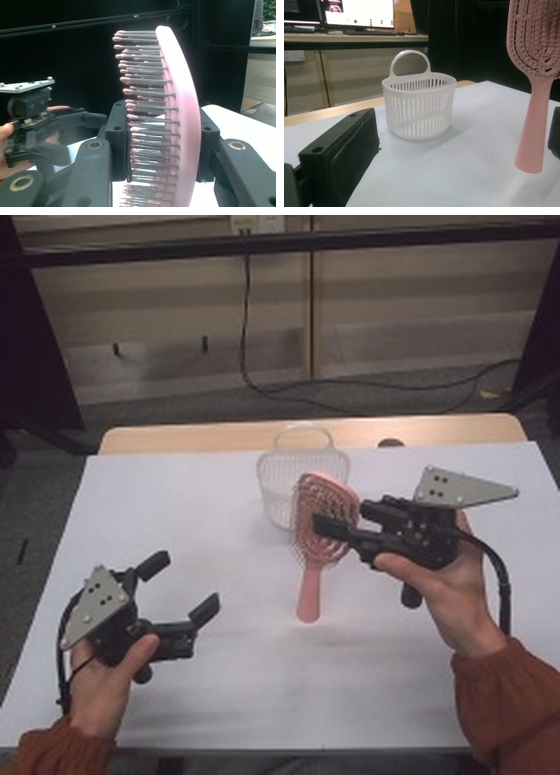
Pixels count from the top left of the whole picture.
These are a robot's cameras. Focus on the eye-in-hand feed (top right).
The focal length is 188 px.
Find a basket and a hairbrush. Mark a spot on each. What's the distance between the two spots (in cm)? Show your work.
Basket: pixel (419, 105), depth ≈ 29.4 cm
Hairbrush: pixel (537, 86), depth ≈ 20.2 cm
Offset across the image ≈ 14.2 cm
Depth offset = 29.4 - 20.2 = 9.2 cm
Total distance = √(offset across the image² + depth offset²) = √(14.2² + 9.2²) = 16.9 cm
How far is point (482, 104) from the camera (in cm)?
49.8
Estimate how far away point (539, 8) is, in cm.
17.7
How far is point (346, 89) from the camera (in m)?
1.445
